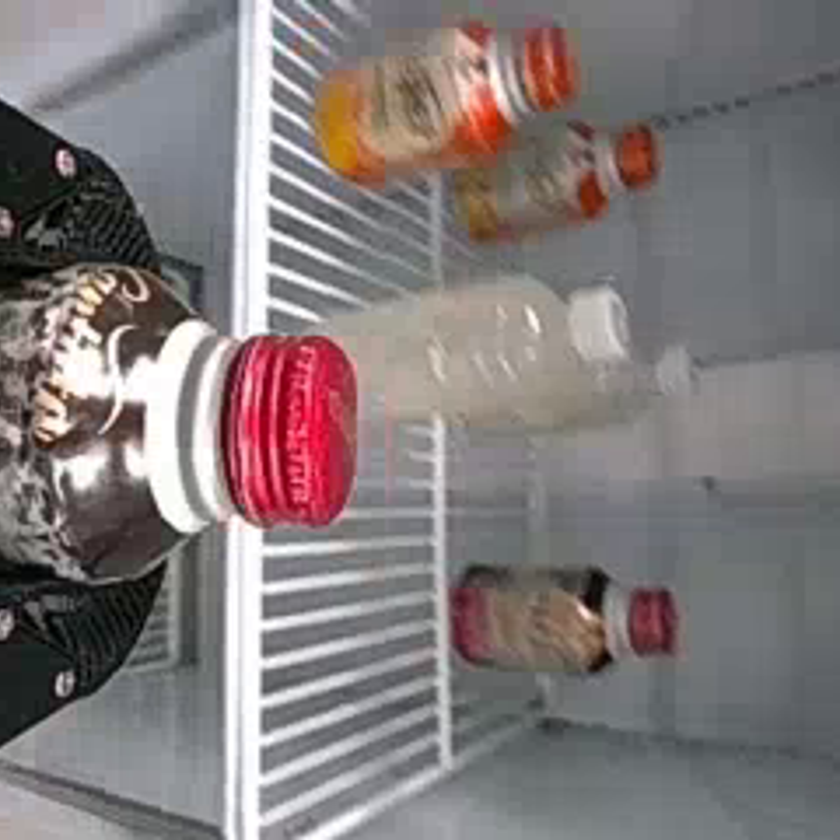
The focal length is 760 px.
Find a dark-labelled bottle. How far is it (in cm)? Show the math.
Position in the image: (540, 621)
Opposite edges: (453, 621), (677, 621)
Apparent span = 677 - 453 = 224 px
Actual span ≈ 13.2 cm
Distance from the camera = focal length * actual span / apparent span = 760 * 13.2 / 224 = 44.8 cm
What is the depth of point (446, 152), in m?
0.379
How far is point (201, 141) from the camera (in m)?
0.621
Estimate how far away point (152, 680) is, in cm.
89.1
